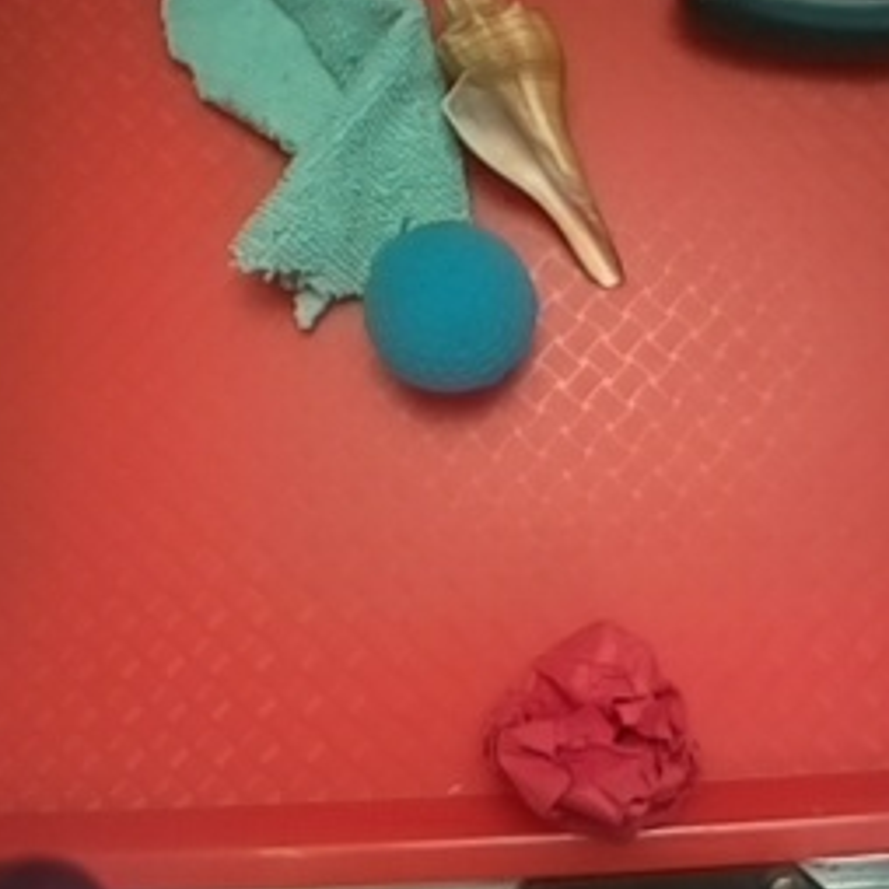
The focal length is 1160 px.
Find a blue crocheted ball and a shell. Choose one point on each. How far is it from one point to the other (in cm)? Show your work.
Blue crocheted ball: at (453, 316), depth ≈ 26.3 cm
Shell: at (523, 124), depth ≈ 27.8 cm
Offset across the image ≈ 5.2 cm
Depth offset = 27.8 − 26.3 = 1.5 cm
Straight-line distance = √(offset across the image² + depth offset²) = √(5.2² + 1.5²) = 5.4 cm
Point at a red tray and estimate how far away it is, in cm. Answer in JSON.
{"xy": [54, 614], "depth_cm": 28.4}
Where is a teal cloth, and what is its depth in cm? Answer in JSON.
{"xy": [302, 71], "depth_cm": 29.3}
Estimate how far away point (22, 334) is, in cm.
28.9
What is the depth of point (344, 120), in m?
0.275
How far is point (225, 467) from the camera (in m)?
0.288
